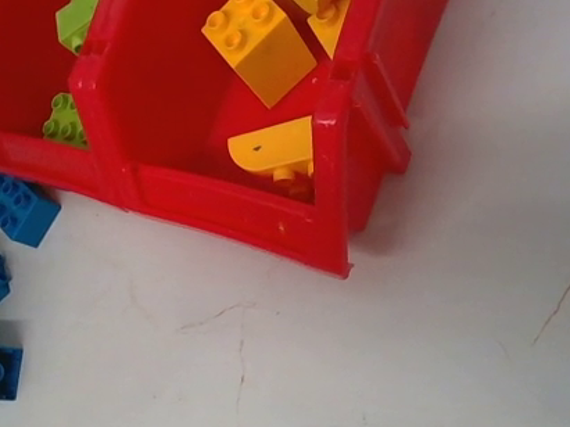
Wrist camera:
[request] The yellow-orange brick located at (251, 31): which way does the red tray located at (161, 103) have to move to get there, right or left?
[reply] Right.
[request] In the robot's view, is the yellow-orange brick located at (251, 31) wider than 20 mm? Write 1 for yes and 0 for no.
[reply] 1
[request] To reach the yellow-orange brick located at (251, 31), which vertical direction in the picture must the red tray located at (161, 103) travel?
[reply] Up.
